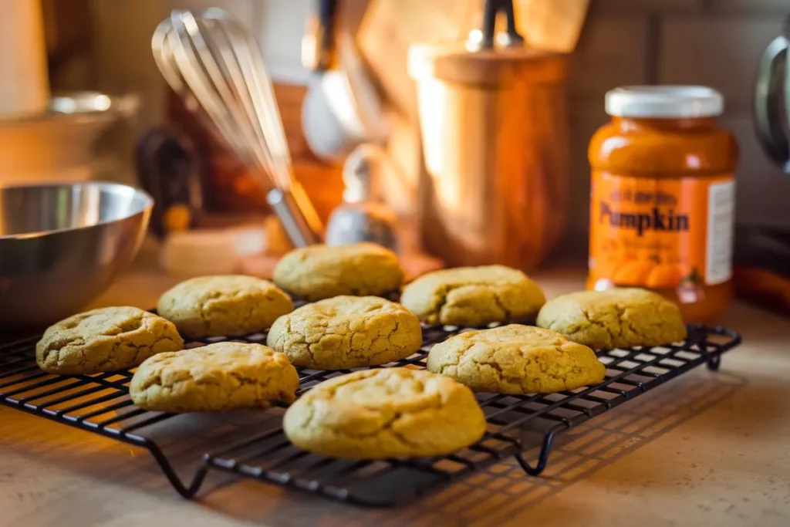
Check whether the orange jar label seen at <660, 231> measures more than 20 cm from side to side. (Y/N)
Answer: N.
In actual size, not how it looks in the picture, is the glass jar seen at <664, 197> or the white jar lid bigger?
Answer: glass jar
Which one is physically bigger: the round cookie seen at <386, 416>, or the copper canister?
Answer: copper canister
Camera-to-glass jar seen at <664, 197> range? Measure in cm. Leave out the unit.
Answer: 91.2
